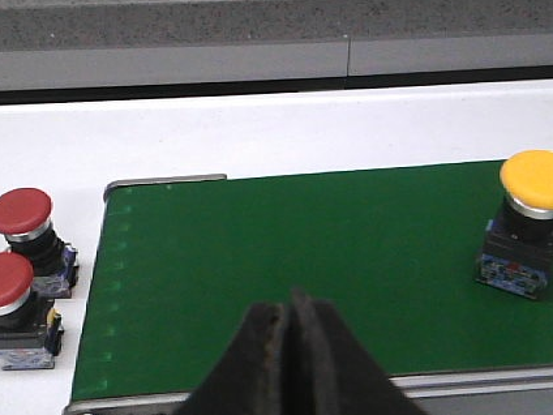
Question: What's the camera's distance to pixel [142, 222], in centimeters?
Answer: 39.3

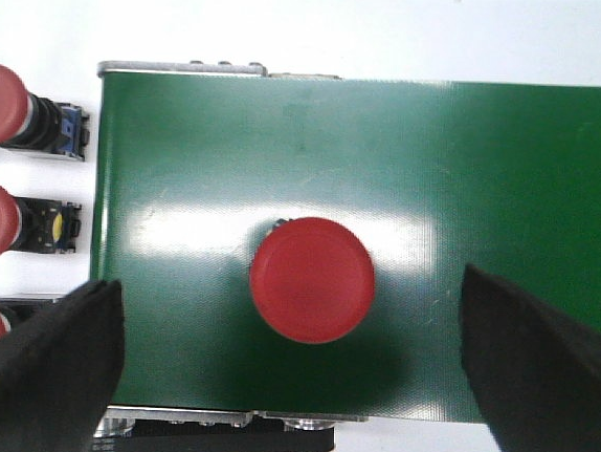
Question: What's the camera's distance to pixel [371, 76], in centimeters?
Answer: 30.2

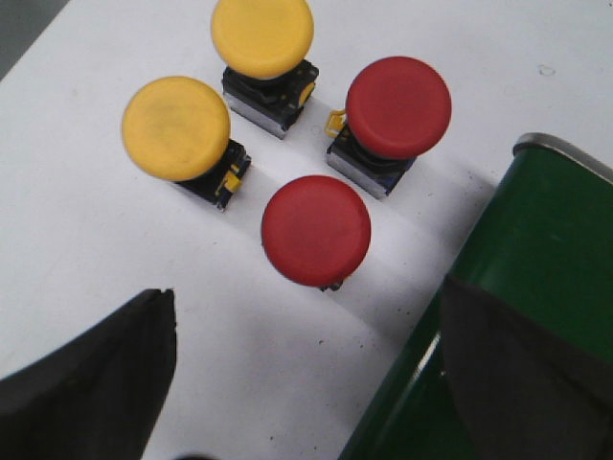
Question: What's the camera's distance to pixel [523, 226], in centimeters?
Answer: 16.9

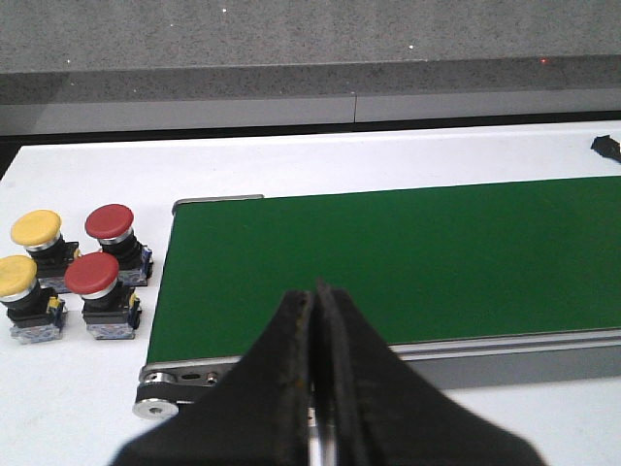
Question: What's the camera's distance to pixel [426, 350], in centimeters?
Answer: 32.0

